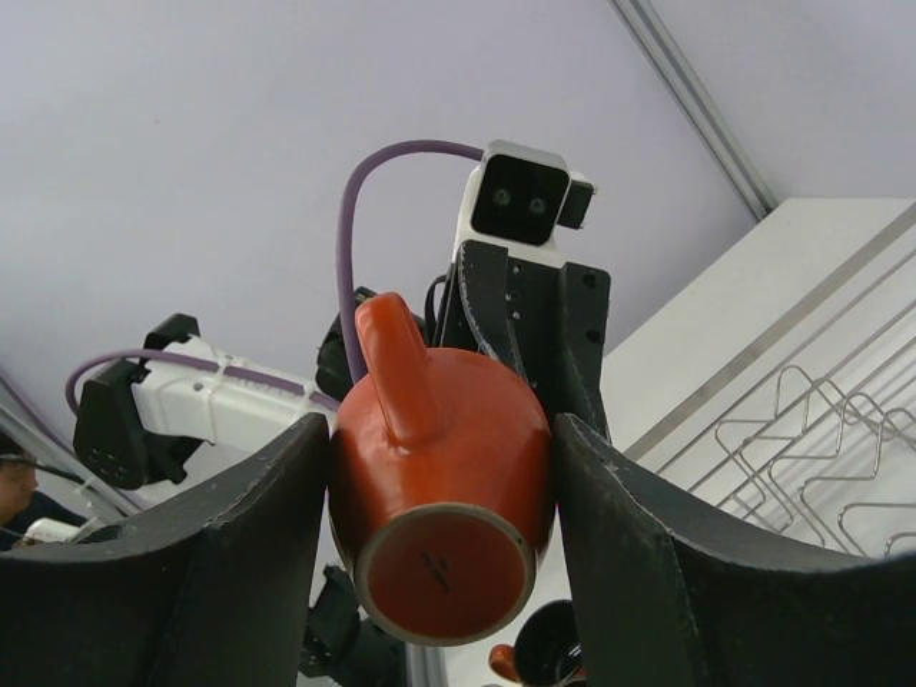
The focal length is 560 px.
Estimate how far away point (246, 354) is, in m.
0.816
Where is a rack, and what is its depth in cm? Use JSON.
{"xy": [809, 457], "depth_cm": 44.6}
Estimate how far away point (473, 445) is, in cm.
12.3
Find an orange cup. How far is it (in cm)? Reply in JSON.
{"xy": [440, 497], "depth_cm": 11.2}
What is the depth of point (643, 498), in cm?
8.9
